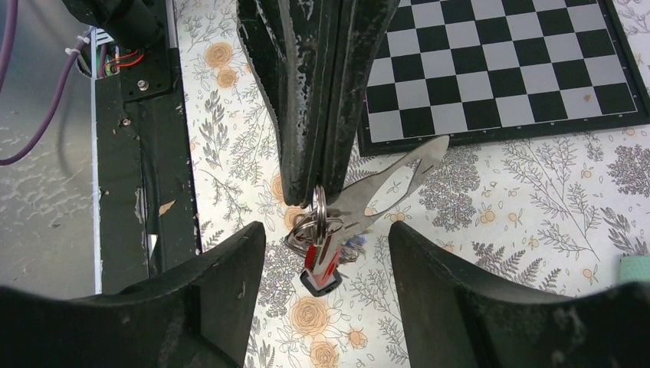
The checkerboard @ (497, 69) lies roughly 34.3 centimetres from the fingertips.
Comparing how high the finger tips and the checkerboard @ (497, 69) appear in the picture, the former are lower.
